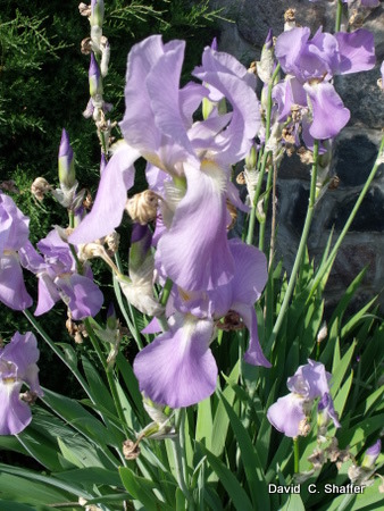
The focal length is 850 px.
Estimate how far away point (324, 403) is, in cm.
90.4
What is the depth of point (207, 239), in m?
0.576
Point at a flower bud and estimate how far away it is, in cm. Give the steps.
Position in the image: (66, 162)
Endpoints: (63, 128), (68, 187)
Span in the image = √((68 − 63)² + (187 − 128)²) = 59 px
Physical span ≈ 5.5 cm
Depth = focal length × physical span ÷ span in the image = 850 × 5.5 ÷ 59 = 79.2 cm
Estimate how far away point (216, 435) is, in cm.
105.8
